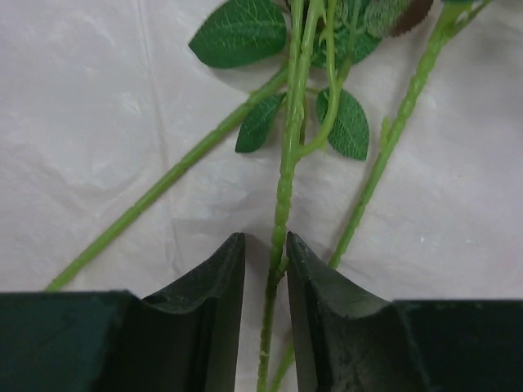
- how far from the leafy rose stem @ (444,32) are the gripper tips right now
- Estimated at 112 mm.
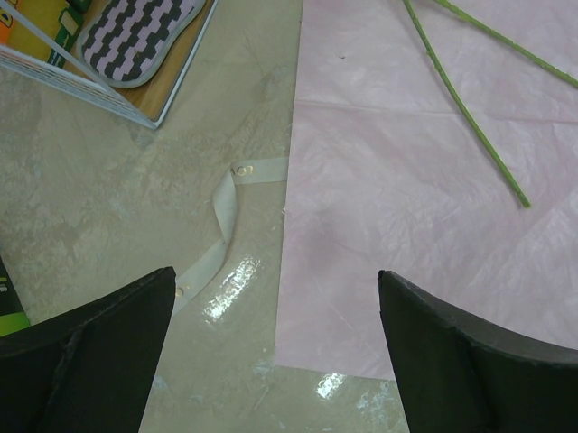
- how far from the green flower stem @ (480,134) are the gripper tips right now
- Estimated at 300 mm.
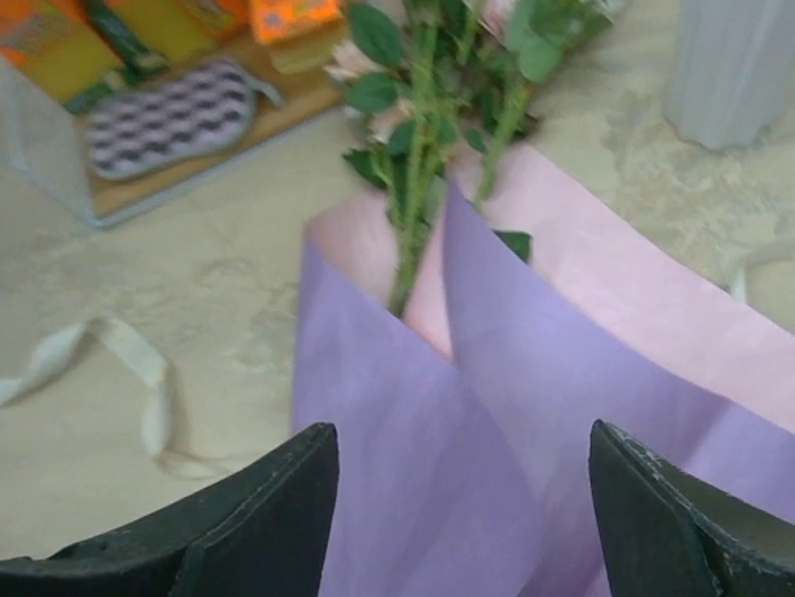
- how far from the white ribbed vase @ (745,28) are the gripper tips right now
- Estimated at 333 mm.
